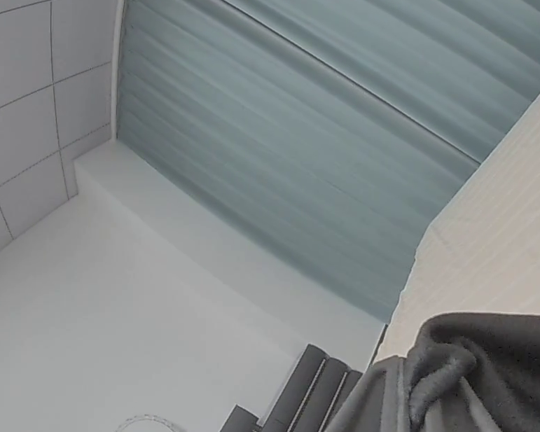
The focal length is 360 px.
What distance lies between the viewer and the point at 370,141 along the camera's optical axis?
1.923 metres

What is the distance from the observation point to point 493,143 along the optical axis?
4.991ft

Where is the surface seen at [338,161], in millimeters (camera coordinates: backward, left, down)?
(-2123, -397, -320)

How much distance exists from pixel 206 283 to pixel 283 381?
3.040 ft

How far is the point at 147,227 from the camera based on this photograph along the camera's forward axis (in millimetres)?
2944

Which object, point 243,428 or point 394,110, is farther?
point 243,428

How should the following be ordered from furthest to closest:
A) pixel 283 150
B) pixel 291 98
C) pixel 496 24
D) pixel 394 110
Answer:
1. pixel 283 150
2. pixel 291 98
3. pixel 394 110
4. pixel 496 24

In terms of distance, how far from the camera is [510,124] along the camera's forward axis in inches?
55.65

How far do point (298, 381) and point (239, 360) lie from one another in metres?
0.512

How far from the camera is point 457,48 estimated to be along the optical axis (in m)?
1.376

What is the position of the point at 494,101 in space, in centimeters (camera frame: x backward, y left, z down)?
(-140.4, -101.8, -52.9)

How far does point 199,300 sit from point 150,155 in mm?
1259

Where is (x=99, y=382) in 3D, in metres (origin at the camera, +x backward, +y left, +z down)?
(-2.505, 1.239, 1.144)

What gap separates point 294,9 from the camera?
5.687 ft

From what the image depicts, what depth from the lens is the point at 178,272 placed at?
3.025 metres

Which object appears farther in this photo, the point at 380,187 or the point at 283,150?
the point at 283,150

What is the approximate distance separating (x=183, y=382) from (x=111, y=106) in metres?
2.230

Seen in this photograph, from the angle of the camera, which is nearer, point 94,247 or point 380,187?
point 380,187

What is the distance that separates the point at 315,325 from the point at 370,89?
1.766 m

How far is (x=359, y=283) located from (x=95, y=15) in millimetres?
2683

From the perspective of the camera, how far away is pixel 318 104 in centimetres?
197.8

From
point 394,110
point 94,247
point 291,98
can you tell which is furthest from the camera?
point 94,247

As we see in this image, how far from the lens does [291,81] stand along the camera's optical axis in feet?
6.527
